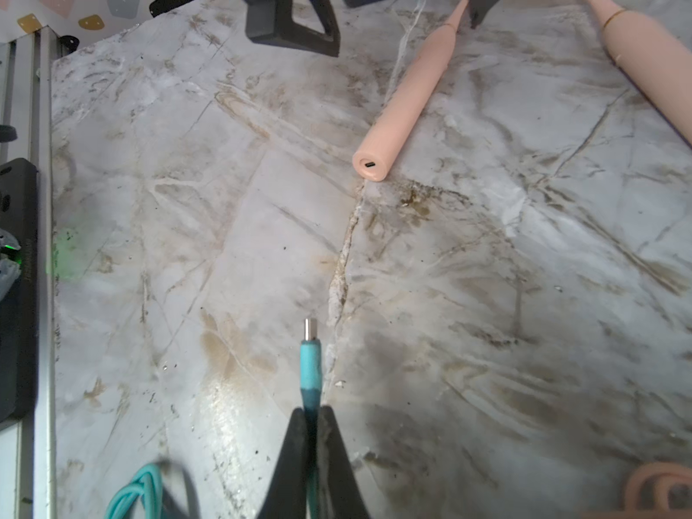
Compared with pixel [482, 366], is pixel [82, 158] closer to the camera? Yes or no? No.
Compared with pixel [399, 337], is pixel [171, 109] closer to the camera? Yes or no? No.
Using depth, how far is pixel [399, 337] from pixel [359, 338]? 0.021 meters.
Range to pixel [384, 260]? 0.178 meters.
Guess how far pixel [558, 306] is from the lens. 0.165 meters.
